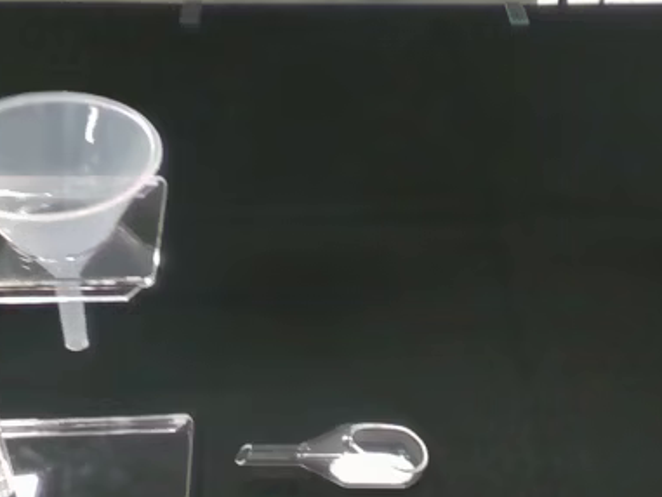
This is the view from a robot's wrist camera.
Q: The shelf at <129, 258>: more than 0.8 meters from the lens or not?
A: no
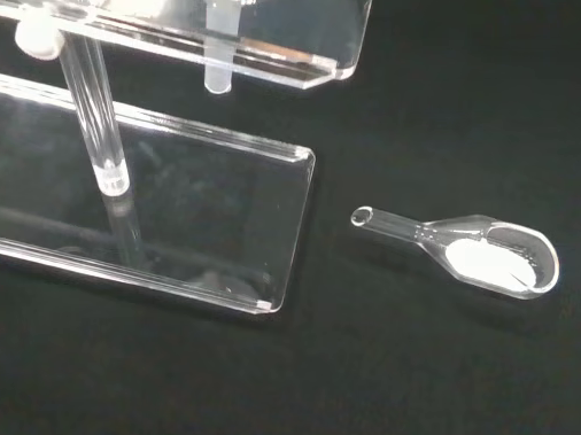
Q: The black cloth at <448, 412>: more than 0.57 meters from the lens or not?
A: no
